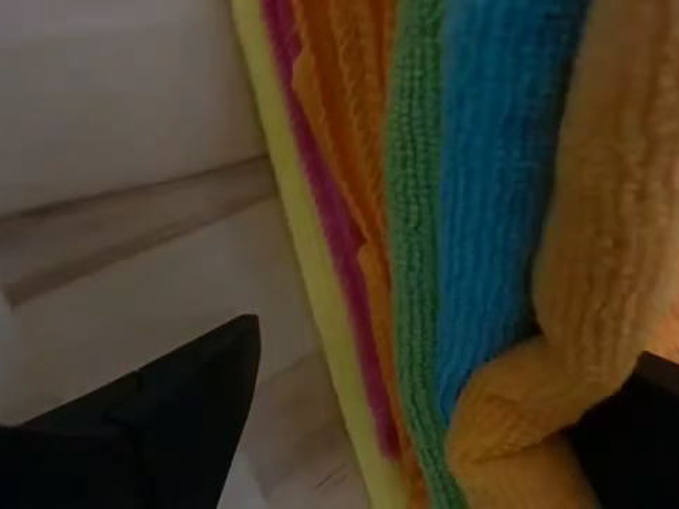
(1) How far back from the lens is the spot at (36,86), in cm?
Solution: about 10.0 cm
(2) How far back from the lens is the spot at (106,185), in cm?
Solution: about 10.5 cm
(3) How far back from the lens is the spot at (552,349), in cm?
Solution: about 6.7 cm
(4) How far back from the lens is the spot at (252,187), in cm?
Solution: about 12.0 cm
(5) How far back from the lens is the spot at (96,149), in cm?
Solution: about 10.5 cm
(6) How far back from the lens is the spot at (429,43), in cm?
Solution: about 6.7 cm
